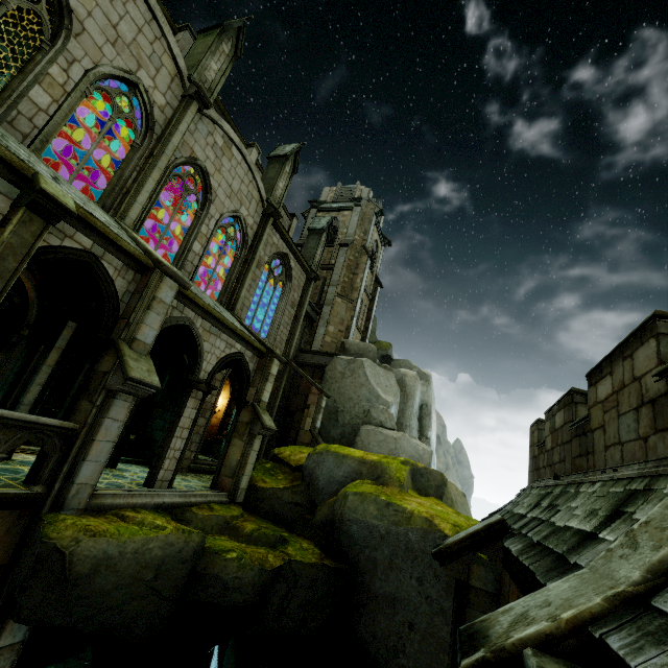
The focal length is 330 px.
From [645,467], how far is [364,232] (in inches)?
1031

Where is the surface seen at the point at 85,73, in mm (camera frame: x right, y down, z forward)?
(-6987, -7310, 9375)

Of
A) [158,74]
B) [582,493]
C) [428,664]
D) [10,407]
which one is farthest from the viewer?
[158,74]

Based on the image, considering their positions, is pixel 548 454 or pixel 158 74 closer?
pixel 548 454

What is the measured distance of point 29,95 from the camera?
8.34 meters

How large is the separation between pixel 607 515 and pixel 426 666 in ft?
23.0

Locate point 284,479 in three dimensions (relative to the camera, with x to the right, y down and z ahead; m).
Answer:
(-2.07, 6.07, 13.91)

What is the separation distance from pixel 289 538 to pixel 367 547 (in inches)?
95.8

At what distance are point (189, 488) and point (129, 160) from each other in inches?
429

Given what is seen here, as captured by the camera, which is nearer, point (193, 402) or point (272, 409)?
point (193, 402)

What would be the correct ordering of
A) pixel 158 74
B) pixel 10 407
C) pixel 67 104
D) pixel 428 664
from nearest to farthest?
1. pixel 428 664
2. pixel 10 407
3. pixel 67 104
4. pixel 158 74

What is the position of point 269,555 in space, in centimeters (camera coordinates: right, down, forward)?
(-169, 583, 877)

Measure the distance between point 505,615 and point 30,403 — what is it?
35.4 ft

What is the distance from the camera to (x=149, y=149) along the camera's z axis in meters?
11.4

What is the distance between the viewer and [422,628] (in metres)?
8.05

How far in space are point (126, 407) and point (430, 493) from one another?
10696 mm

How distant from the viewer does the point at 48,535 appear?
5.90 meters

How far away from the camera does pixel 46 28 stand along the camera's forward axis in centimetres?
868

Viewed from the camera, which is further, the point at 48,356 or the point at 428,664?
the point at 48,356

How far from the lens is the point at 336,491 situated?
12164 millimetres

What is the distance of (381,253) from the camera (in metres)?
32.1

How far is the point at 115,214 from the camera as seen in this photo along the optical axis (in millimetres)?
10414

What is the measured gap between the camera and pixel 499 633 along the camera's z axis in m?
2.45
